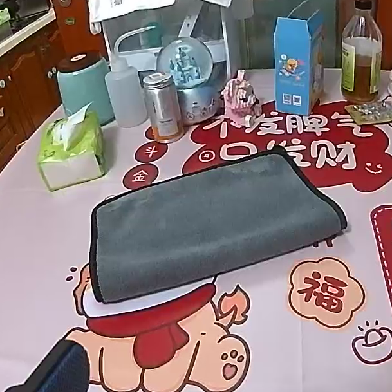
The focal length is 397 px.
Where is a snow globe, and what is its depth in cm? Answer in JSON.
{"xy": [187, 72], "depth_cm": 63.8}
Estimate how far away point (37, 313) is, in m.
0.415
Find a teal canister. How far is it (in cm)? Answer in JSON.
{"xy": [85, 85], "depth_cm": 64.7}
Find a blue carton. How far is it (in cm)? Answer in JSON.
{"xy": [299, 63], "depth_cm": 61.4}
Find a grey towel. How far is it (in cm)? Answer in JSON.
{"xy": [210, 223], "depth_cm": 48.3}
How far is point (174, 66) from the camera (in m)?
0.627
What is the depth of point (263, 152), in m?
0.576
